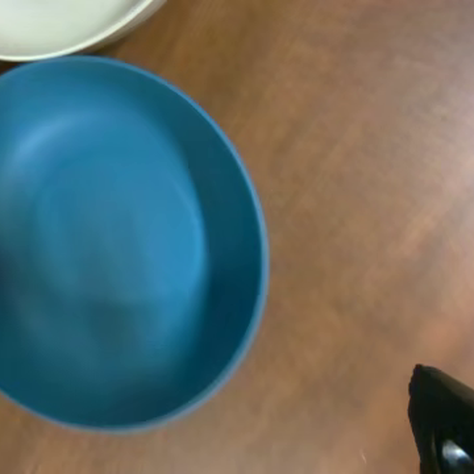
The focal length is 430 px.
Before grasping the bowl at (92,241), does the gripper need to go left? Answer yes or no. Yes
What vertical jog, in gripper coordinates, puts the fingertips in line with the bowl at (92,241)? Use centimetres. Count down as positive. 4.7
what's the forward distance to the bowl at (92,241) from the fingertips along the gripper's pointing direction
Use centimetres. 17.6
